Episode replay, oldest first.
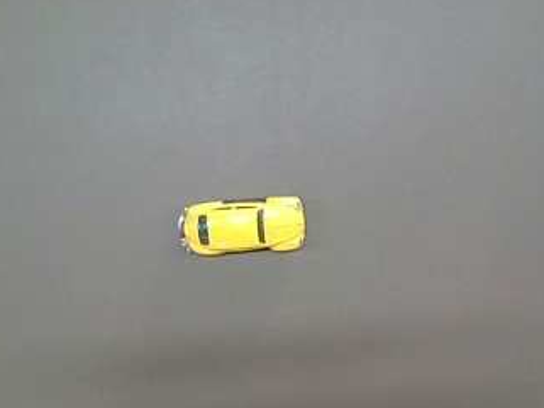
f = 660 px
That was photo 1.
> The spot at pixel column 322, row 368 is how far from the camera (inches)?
23.6 in
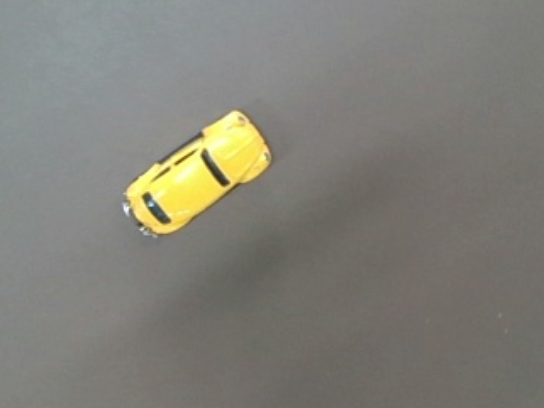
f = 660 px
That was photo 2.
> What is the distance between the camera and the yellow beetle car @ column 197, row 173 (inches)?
17.7 in
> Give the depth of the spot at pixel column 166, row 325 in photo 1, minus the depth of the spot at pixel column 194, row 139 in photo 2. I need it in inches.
4.9 in
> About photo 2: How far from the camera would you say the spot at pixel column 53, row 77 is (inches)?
17.9 in
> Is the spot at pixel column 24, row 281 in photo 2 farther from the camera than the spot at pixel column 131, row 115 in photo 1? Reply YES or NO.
NO
